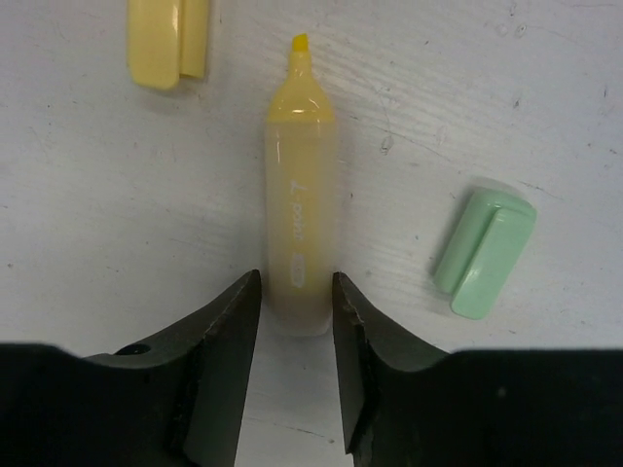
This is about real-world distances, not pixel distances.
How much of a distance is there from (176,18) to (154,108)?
0.106ft

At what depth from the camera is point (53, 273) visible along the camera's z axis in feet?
0.486

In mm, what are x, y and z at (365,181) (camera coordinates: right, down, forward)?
(19, -21, 139)

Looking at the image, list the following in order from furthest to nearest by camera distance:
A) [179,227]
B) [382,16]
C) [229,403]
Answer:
[179,227], [382,16], [229,403]

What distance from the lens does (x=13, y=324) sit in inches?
6.07

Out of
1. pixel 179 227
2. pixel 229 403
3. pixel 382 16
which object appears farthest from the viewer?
pixel 179 227

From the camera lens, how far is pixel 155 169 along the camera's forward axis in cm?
13.7

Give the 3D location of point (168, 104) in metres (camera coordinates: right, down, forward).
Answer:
(-0.049, -0.046, 0.130)

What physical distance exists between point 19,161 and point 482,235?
16.6 cm

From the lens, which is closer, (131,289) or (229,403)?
(229,403)

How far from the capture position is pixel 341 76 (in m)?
0.128

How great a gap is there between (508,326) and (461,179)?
66mm

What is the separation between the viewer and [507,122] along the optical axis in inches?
5.24

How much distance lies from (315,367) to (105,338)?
88 mm

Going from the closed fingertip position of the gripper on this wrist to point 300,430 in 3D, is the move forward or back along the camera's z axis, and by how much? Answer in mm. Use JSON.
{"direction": "forward", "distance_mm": 21}

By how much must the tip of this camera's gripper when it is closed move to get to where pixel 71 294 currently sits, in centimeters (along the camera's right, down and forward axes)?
(-9.0, 0.5, 0.1)

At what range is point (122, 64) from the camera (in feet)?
0.415

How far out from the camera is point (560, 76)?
12.9cm

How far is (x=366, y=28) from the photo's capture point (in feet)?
0.407

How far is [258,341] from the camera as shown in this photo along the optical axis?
15.7 centimetres

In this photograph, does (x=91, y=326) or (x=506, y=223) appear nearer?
(x=506, y=223)

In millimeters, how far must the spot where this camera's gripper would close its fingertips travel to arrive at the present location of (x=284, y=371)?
42

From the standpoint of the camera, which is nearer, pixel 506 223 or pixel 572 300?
pixel 506 223

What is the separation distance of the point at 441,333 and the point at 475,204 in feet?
0.184

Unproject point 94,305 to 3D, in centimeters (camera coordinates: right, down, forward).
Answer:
(-8.7, 2.6, 15.2)

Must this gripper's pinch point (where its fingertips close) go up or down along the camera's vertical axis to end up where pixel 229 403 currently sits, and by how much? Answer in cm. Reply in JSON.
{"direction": "down", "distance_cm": 2.4}

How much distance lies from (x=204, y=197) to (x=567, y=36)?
0.135m
